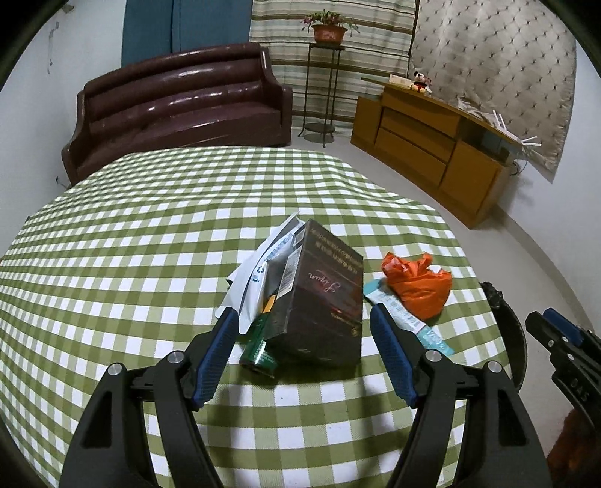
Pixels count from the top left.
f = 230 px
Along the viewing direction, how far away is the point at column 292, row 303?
The camera is 11.7cm from the point at column 292, row 303.
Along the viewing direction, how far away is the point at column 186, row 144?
The camera is 135.2cm from the point at column 186, row 144.
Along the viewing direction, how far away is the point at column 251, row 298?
The camera is 14.0cm from the point at column 251, row 298.
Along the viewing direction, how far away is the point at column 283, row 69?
The camera is 172.5cm from the point at column 283, row 69.
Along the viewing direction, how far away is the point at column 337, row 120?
The camera is 198.4cm from the point at column 337, row 120.
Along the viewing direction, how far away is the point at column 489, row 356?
The camera is 13.3cm from the point at column 489, row 356.
